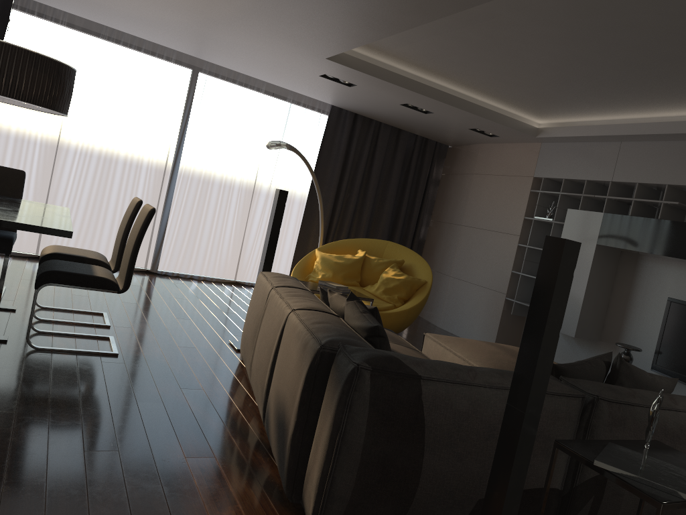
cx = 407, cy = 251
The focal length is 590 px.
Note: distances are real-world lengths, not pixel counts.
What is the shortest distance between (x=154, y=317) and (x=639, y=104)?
14.9 ft

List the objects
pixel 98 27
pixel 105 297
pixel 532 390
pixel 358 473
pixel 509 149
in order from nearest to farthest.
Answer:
pixel 532 390 < pixel 358 473 < pixel 105 297 < pixel 98 27 < pixel 509 149

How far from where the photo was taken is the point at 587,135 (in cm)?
593

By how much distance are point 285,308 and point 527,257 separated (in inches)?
163

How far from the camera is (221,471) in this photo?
8.28ft

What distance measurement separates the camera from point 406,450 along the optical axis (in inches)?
84.5

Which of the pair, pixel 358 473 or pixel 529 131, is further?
pixel 529 131

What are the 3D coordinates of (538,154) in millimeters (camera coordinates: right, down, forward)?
(1516, -1120, 6806)

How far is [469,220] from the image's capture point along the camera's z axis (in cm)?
770

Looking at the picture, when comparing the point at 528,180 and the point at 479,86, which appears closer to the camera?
the point at 479,86

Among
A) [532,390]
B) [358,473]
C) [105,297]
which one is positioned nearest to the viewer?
[532,390]

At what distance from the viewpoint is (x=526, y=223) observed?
6.86 m

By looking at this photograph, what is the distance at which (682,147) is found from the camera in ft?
17.2

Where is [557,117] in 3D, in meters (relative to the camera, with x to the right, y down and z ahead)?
(1.59, -1.42, 6.24)

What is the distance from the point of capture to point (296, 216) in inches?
310

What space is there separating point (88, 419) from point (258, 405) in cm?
82

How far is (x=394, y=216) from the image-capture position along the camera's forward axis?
28.0 feet

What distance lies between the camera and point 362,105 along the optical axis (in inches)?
276

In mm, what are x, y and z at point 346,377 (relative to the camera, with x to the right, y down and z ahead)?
(-219, 451, 2107)

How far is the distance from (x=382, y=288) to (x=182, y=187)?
2.85 m

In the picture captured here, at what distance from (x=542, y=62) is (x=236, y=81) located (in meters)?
4.12

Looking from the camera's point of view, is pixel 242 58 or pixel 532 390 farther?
pixel 242 58

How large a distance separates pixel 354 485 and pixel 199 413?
4.41 ft
